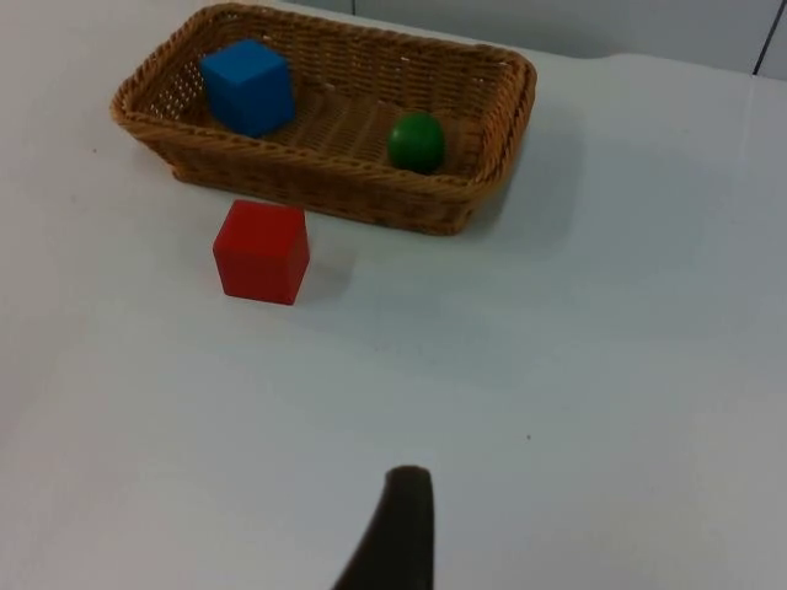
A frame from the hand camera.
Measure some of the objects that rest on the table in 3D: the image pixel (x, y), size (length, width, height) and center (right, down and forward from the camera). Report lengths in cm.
red cube: [261, 251]; [5.3, 4.6, 5.0]; [-8.7, -2.6, 51.3] cm

